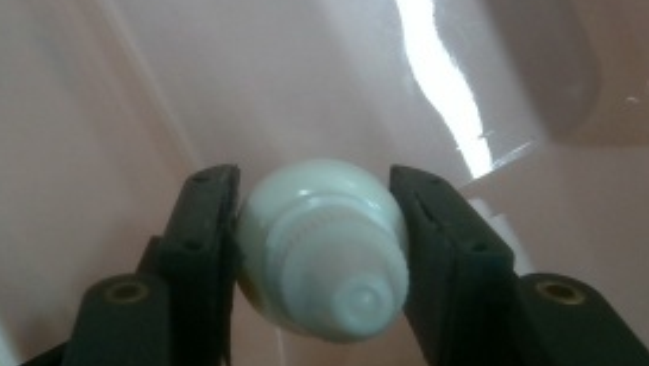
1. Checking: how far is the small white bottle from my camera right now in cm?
7.5
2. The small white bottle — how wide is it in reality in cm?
2.6
